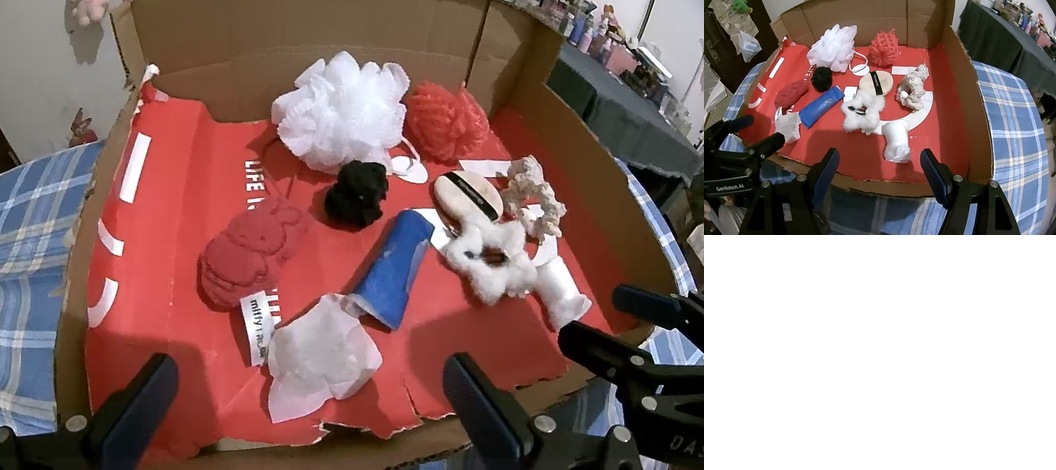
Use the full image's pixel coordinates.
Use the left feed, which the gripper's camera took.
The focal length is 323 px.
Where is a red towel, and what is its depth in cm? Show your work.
Pixel: (240, 256)
Edges: (220, 232), (281, 270)
Apparent size = sqrt((281 - 220)^2 + (270 - 232)^2) = 72 px
Physical size: about 3.8 cm
Distance = focal length * physical size / apparent size = 323 * 3.8 / 72 = 17.0 cm
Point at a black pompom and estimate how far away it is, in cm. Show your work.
Pixel: (357, 194)
Edges: (330, 187), (384, 200)
Apparent size = sqrt((384 - 330)^2 + (200 - 187)^2) = 56 px
Physical size: about 3.3 cm
Distance = focal length * physical size / apparent size = 323 * 3.3 / 56 = 19.0 cm
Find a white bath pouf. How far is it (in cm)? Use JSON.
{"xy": [343, 114], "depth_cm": 18.8}
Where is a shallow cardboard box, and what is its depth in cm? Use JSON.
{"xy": [255, 35], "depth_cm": 19.6}
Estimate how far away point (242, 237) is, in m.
0.162
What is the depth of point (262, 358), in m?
0.151
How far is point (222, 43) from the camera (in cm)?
19.6
